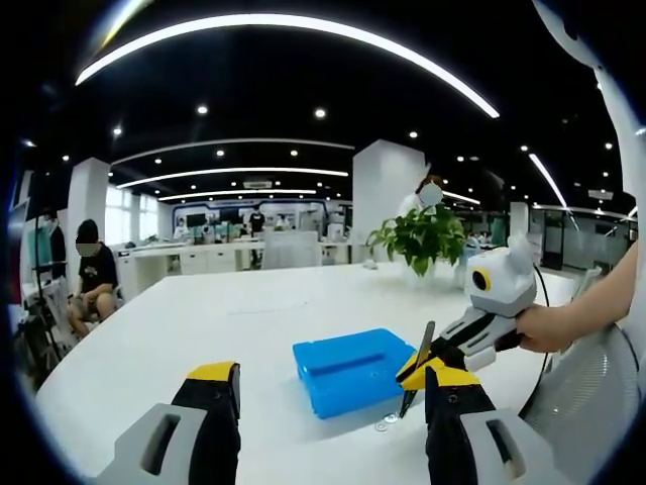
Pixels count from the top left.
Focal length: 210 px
Find the distance between the spot at pixel x=337, y=392 and the camera. [cm]
Around 20.7 cm.

Could you work out the distance between the spot at pixel x=319, y=203 and the spot at pixel x=337, y=392, in cm?
I'd say 502.1 cm.

From the camera's point of view, is the spot at pixel x=221, y=216 more than 270 cm away?
Yes

What distance separates the spot at pixel x=430, y=308 from the camera, in cm?
Around 58.1 cm.

checking depth order, the spot at pixel x=319, y=203 or the spot at pixel x=382, y=311 nearer the camera?
That's the spot at pixel x=382, y=311.

